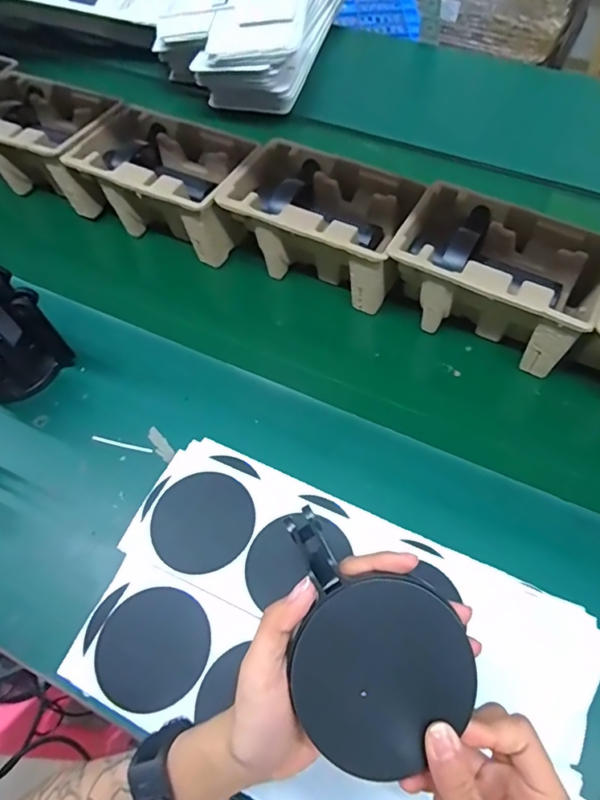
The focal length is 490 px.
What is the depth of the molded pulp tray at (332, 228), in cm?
62.8
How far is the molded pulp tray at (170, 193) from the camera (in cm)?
67.0
